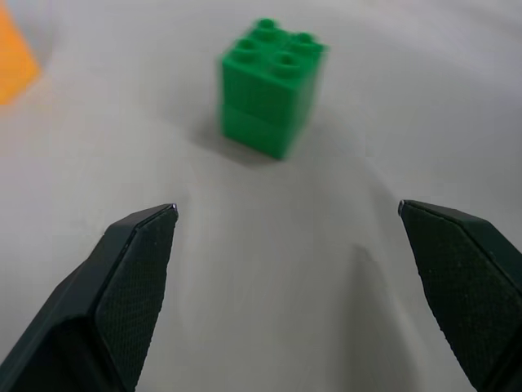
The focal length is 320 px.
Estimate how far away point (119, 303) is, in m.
0.062
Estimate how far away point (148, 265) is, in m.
0.076
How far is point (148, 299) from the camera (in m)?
0.075
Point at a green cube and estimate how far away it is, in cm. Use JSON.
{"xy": [271, 65], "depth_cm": 12.0}
